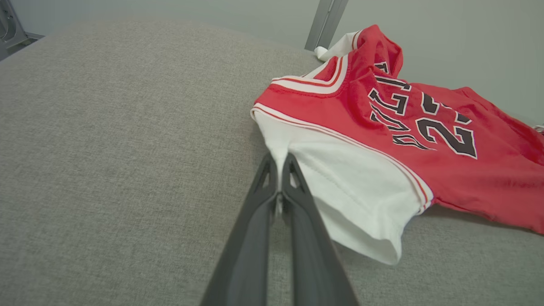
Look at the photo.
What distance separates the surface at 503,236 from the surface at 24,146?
0.435 metres
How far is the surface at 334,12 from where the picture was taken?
0.618 metres
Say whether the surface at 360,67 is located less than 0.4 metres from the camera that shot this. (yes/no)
Yes
